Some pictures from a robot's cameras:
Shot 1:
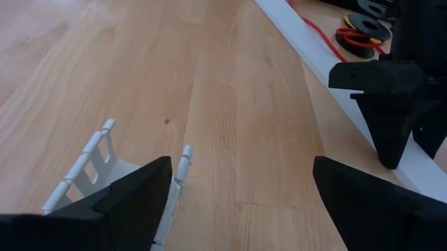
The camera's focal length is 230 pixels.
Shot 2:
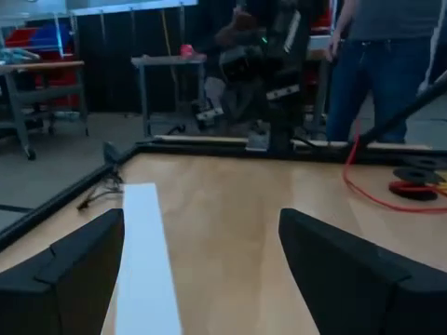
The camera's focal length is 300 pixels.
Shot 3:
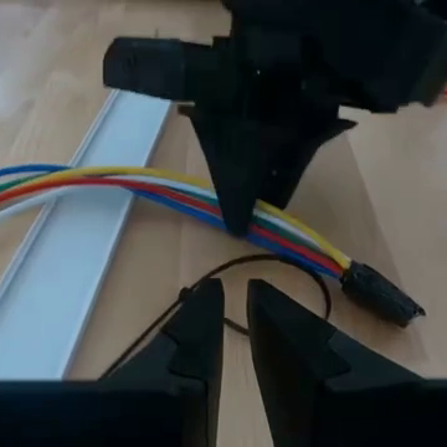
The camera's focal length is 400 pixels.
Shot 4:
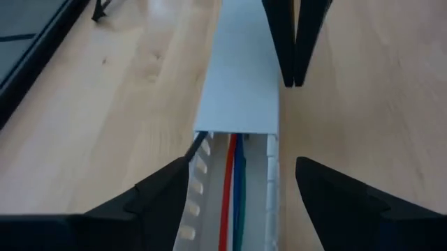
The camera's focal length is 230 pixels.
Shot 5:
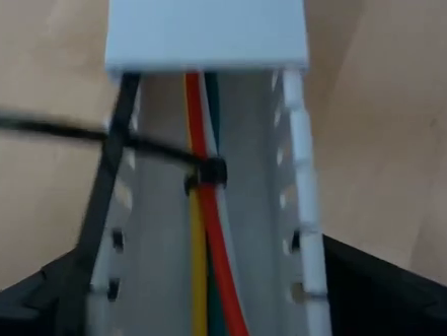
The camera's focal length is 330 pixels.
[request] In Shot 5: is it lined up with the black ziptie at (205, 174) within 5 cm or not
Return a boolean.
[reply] true
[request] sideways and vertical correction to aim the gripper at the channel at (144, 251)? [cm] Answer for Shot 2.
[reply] Aligning the claw with the channel at (144, 251) in the end effector's frame takes 5 cm to the left and 13 cm down.
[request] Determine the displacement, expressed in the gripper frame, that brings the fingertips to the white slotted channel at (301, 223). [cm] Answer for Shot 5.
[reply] To touch the white slotted channel at (301, 223), the robot must shift its gripper 2 cm to the right, 2 cm up and 2 cm back.
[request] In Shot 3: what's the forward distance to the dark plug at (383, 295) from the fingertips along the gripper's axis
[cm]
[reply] Measured along the approach axis, the fingertips are short of the dark plug at (383, 295) by 9 cm.
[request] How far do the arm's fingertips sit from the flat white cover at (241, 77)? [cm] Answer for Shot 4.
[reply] Measured from the fingertips, the flat white cover at (241, 77) is 6 cm away.
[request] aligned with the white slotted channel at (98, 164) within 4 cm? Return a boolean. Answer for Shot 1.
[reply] false
